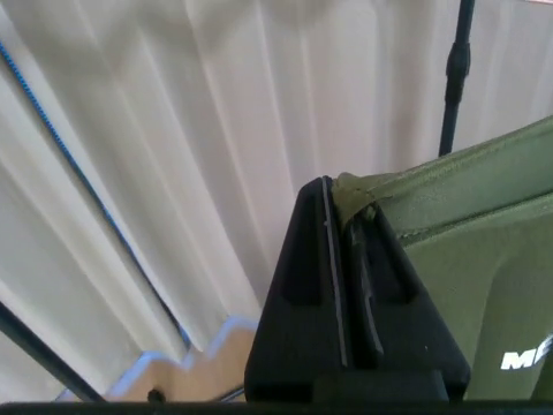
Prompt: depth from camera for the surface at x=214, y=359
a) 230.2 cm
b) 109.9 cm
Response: b) 109.9 cm

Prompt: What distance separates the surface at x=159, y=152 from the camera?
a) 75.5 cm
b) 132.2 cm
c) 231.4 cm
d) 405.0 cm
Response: a) 75.5 cm

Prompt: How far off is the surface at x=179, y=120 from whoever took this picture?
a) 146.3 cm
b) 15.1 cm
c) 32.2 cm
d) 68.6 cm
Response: d) 68.6 cm

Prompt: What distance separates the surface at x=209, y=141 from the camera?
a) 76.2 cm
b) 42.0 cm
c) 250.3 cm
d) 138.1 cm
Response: a) 76.2 cm

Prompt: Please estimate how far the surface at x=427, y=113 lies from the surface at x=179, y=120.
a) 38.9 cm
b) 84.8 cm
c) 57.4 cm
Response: c) 57.4 cm

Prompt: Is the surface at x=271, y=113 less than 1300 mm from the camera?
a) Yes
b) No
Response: a) Yes

